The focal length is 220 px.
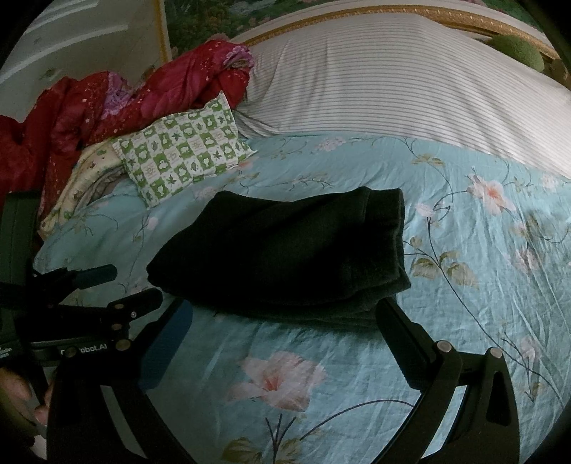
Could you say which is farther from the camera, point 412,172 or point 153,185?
point 153,185

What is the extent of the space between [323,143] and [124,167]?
49.6 centimetres

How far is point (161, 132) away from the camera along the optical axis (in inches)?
17.00

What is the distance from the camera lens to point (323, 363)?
143 mm

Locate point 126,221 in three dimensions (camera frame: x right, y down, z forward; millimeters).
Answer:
(-358, -34, 407)

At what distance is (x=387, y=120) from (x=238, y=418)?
568 millimetres

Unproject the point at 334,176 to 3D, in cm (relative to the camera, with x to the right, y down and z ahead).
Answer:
(9.5, -11.2, 39.2)

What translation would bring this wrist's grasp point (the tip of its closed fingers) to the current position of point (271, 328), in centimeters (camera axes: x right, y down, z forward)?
(-1.2, 4.2, 4.8)

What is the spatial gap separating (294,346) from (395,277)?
9.4cm

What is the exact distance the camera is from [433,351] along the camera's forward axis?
6.1 centimetres

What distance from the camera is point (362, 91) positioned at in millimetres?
406

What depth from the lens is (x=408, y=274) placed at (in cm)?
19.1

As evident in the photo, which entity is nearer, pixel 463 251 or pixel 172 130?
pixel 463 251

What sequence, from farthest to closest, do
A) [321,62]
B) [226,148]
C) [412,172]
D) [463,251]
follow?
[226,148], [321,62], [412,172], [463,251]

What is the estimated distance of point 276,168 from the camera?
48.6 cm

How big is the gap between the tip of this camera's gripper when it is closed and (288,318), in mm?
63

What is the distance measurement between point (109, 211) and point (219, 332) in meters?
0.448

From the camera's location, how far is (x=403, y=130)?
40.6cm

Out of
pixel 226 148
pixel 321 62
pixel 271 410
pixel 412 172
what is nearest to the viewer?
pixel 271 410

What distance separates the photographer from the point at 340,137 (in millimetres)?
483

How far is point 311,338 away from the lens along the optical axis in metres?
0.163

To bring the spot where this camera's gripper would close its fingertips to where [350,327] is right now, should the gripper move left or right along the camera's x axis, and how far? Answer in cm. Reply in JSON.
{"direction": "right", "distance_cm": 5.4}

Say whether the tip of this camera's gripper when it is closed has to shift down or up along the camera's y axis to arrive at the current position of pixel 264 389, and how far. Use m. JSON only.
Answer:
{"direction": "down", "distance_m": 0.075}

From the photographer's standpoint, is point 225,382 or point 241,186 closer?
point 225,382

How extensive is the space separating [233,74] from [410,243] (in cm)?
60.3

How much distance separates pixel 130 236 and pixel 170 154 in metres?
0.215

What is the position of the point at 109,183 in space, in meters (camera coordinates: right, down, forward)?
(-0.447, -0.136, 0.421)
